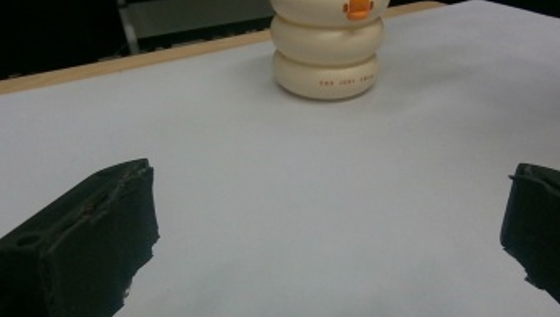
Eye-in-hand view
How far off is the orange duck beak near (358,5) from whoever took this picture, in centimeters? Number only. 26.4
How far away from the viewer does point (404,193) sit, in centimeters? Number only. 22.1
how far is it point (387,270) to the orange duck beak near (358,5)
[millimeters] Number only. 193
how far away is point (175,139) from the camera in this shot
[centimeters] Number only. 27.5
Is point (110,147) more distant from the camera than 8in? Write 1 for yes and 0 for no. 1
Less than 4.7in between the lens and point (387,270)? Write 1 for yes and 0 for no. 0
